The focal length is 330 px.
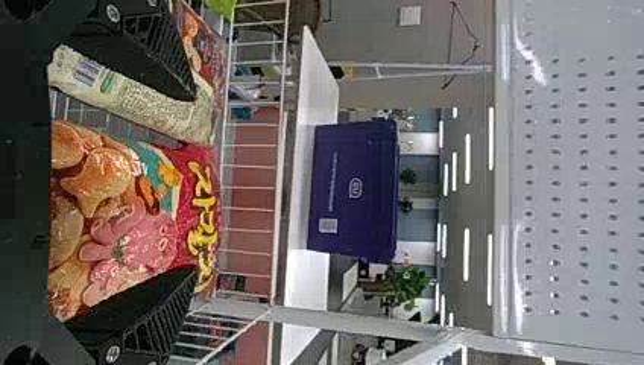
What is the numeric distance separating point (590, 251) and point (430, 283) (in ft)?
31.72

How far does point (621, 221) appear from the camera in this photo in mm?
320

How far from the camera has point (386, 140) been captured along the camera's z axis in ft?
4.02

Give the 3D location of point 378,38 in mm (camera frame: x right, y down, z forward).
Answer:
(341, -933, 2156)

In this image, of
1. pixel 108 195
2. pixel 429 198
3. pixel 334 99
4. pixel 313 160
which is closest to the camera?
pixel 108 195

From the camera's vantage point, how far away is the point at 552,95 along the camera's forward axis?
1.124ft

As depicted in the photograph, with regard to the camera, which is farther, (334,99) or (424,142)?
(424,142)

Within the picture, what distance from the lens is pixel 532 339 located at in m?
0.33

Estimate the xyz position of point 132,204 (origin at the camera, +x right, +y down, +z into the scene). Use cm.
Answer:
(-14.1, 1.7, 23.9)

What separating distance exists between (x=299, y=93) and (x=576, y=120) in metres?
0.94

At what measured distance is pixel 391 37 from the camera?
2.13 meters

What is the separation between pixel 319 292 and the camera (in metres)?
1.43

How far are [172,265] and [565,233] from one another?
376 millimetres

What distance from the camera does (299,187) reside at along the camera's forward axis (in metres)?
1.20

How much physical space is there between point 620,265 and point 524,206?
0.10 meters

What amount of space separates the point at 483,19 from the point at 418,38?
0.39 meters

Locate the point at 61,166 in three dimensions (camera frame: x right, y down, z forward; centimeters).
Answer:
(-16.3, -0.9, 20.1)

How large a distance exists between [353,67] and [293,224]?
4.588 ft

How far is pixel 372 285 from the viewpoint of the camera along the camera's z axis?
8244 millimetres

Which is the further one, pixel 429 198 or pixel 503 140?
pixel 429 198

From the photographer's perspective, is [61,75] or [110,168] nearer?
[61,75]

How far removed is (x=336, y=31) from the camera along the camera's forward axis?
224.6 cm

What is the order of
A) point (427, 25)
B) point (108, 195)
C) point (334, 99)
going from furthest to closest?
point (427, 25) → point (334, 99) → point (108, 195)
